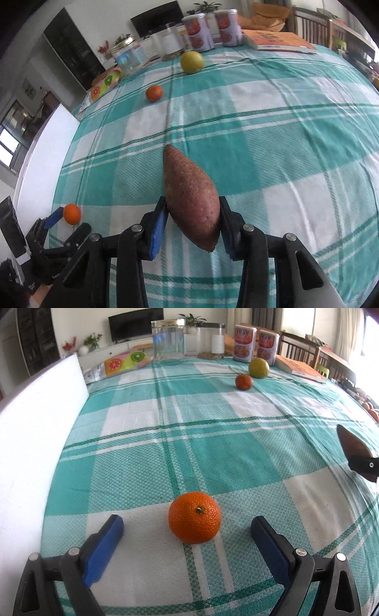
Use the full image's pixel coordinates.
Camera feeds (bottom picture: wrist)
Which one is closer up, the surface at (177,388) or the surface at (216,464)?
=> The surface at (216,464).
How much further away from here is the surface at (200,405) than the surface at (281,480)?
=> Around 3 inches, I think.
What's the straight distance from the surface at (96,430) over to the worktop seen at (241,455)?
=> About 7 inches, straight-line.
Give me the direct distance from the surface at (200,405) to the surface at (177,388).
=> That's roughly 3 inches.
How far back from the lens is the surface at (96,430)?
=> The camera is 7 inches from the surface at (96,430).
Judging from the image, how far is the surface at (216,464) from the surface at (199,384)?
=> I'd say 7 inches.
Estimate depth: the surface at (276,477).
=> That's 5 inches.
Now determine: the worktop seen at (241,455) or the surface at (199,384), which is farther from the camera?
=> The surface at (199,384), I'd say.
